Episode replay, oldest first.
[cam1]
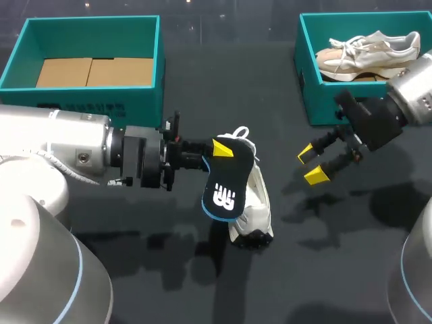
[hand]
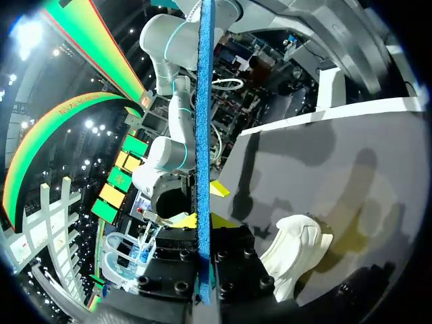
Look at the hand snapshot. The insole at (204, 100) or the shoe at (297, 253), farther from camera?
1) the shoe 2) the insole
1) the shoe
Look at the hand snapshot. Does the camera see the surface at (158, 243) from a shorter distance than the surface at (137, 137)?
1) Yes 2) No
1) Yes
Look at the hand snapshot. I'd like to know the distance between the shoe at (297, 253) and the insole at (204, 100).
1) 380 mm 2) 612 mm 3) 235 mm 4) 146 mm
3) 235 mm
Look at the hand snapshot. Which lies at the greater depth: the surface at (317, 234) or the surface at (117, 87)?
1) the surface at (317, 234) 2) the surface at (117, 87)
2) the surface at (117, 87)
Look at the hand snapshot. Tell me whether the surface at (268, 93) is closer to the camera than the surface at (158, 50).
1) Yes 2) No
2) No
